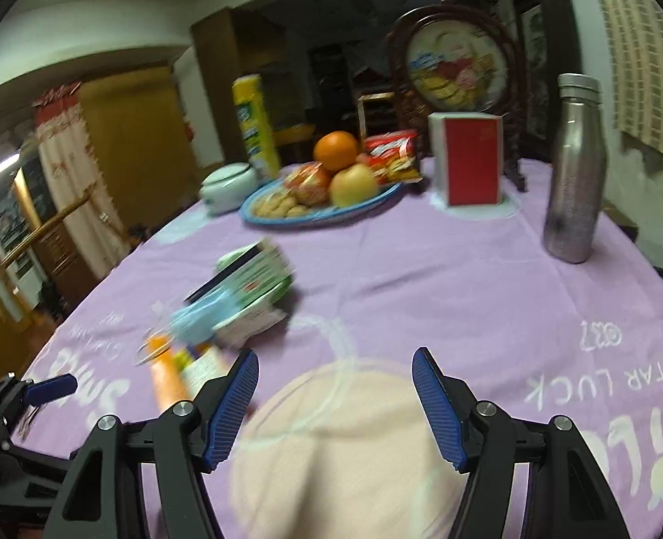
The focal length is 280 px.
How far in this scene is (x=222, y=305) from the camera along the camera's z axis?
0.238 metres

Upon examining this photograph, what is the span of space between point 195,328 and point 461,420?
0.227 meters

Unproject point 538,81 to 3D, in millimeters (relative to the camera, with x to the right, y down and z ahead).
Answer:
(1225, -1151, 1069)

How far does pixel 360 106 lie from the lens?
1.199 m

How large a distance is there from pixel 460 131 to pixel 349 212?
0.678 feet

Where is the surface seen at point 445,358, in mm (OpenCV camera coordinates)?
(87, 67, 196)

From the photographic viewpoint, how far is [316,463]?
0.148 metres

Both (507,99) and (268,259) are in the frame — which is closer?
(268,259)

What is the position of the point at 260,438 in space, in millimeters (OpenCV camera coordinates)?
(-51, 118, 170)

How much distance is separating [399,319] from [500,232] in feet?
0.681

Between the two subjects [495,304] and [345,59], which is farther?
[345,59]

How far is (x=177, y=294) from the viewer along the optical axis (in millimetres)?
350

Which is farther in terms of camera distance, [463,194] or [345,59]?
[345,59]

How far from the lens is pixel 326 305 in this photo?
0.904ft

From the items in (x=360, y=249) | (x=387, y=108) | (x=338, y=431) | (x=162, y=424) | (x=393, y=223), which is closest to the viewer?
(x=162, y=424)

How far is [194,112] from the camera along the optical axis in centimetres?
210.2

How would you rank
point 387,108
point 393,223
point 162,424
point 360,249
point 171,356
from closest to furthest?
point 162,424 → point 171,356 → point 360,249 → point 393,223 → point 387,108

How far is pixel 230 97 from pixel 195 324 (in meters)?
2.435

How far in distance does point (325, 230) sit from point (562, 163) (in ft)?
1.088

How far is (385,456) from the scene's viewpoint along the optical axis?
0.475 ft

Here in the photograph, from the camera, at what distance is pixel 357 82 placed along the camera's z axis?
14.265ft

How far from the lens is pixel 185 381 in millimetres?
198

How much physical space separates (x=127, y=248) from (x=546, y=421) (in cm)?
222.2
